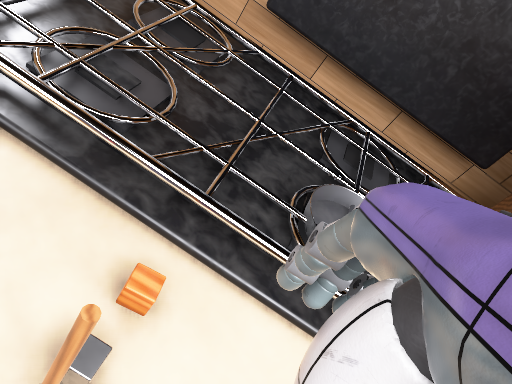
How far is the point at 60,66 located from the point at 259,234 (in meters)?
0.49

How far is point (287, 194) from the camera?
0.95 meters

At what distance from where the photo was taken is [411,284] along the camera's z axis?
8.8 cm

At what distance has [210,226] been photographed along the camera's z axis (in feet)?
2.53

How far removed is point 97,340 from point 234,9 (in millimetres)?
1586

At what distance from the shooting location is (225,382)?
0.62m

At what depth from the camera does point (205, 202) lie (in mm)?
745

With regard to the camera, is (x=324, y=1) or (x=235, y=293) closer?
(x=235, y=293)

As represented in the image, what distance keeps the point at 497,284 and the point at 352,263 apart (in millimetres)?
131

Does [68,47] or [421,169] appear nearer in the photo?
[68,47]

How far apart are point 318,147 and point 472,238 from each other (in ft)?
3.63

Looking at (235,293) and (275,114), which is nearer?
(235,293)

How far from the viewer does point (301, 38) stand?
5.771ft

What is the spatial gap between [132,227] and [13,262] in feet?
0.62

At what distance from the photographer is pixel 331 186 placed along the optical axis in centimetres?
96.0

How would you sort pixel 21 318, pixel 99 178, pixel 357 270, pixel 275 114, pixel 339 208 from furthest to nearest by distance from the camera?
pixel 275 114
pixel 339 208
pixel 99 178
pixel 21 318
pixel 357 270

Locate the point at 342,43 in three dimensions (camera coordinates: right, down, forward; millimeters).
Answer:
(312, -535, 1509)

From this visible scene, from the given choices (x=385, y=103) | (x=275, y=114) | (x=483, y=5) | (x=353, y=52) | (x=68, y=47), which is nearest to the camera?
(x=68, y=47)

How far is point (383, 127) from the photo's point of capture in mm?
1864

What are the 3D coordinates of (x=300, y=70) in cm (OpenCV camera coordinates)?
(19.5, -53.3, 183.5)

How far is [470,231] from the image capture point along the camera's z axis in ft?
0.26

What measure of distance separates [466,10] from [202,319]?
1281mm

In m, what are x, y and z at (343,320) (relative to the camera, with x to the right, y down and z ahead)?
(0.019, 0.028, 0.090)
